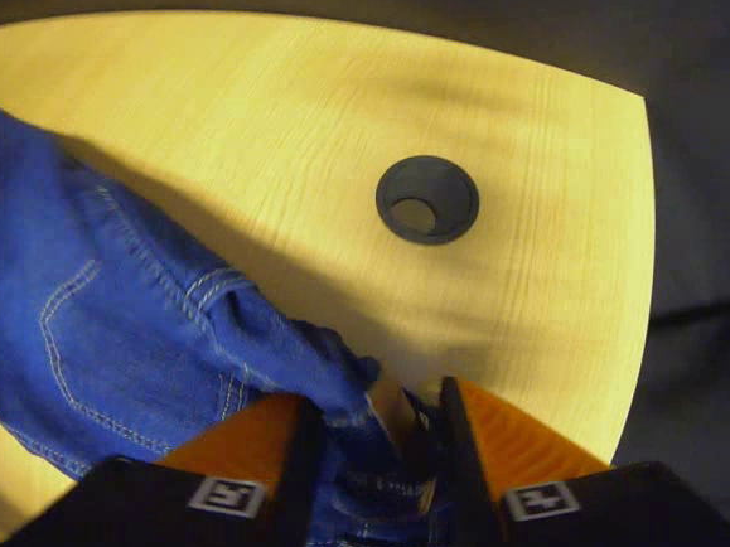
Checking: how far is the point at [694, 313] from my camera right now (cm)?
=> 32.5
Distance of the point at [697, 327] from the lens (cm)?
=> 31.9
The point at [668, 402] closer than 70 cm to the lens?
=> Yes.
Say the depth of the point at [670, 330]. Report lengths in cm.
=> 35.5
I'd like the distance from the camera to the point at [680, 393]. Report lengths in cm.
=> 32.6
